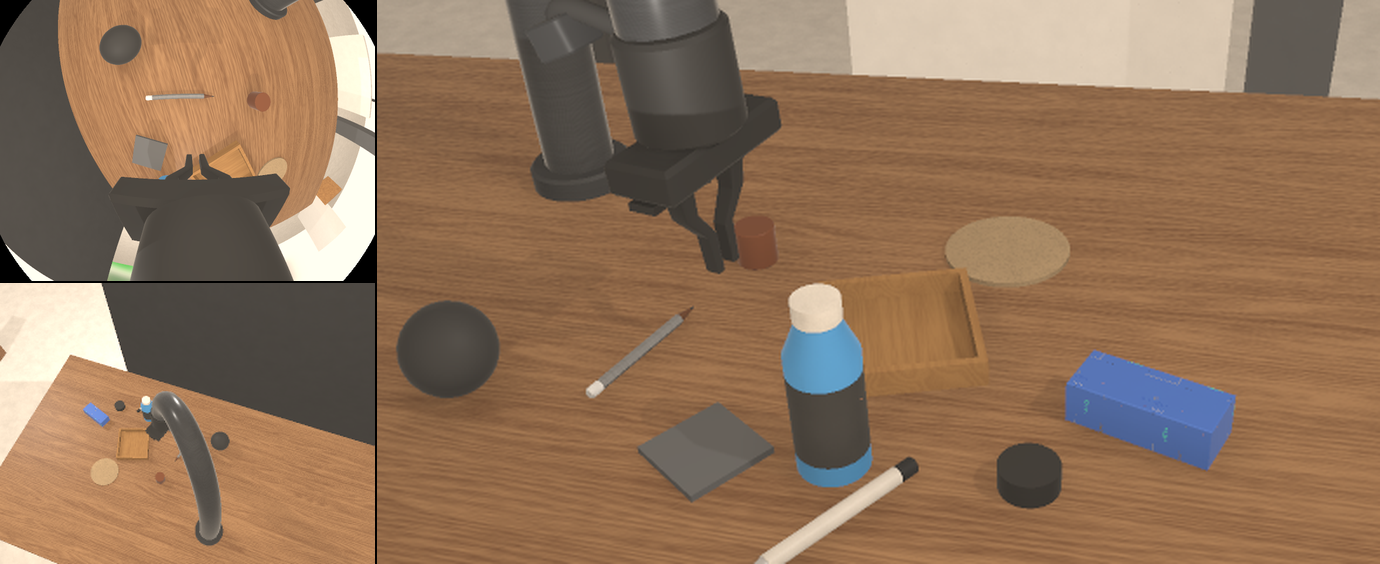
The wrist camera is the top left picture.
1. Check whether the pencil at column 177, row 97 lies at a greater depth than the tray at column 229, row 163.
Nope.
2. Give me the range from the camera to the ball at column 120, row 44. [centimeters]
12.2
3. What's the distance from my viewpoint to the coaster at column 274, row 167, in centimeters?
26.8
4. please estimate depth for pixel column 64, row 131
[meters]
0.438
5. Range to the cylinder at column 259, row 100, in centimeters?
18.3
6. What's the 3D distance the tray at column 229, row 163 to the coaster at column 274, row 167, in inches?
5.1
